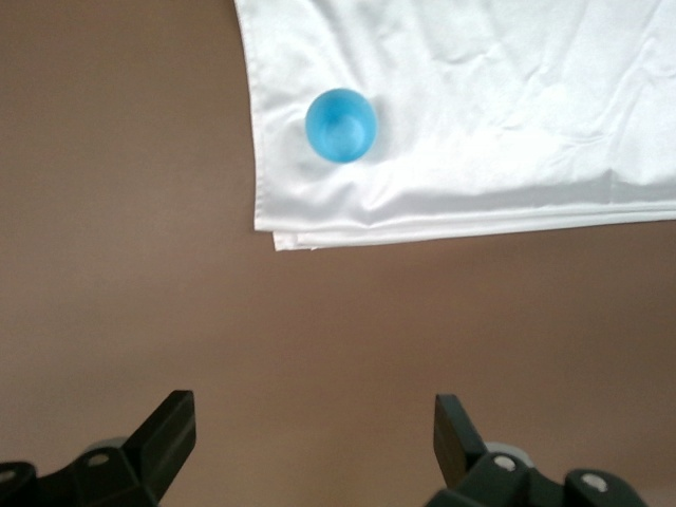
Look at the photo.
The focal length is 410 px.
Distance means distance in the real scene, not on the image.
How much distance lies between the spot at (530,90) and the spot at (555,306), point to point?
Approximately 272 mm.

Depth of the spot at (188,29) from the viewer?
Approximately 489 mm.

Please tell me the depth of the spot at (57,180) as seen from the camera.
Approximately 520 mm.

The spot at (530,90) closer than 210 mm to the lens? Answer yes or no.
No.

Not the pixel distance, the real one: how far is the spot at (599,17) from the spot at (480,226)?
Approximately 275 mm.

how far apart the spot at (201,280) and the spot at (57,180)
Approximately 222 mm.

